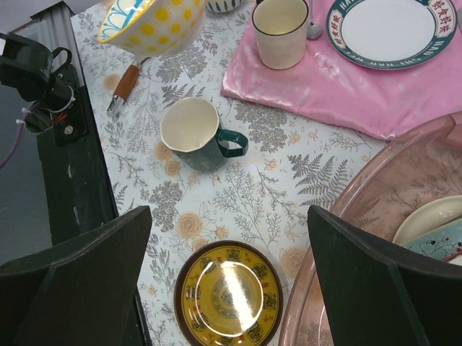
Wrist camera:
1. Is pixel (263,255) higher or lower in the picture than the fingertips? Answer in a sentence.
In the picture, pixel (263,255) appears lower than the fingertips.
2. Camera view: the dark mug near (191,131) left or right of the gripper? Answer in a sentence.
Measured against the claw, the dark mug near (191,131) lies left.
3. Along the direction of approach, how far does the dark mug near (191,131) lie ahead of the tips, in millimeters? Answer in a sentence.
Measured along the approach axis, the fingertips are short of the dark mug near (191,131) by 210 millimeters.
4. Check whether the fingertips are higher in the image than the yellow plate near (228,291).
Yes.
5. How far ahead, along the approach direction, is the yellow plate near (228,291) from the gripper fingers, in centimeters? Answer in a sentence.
The forward offset of the yellow plate near (228,291) from the gripper's fingertips along the tool axis is 4.9 centimeters.
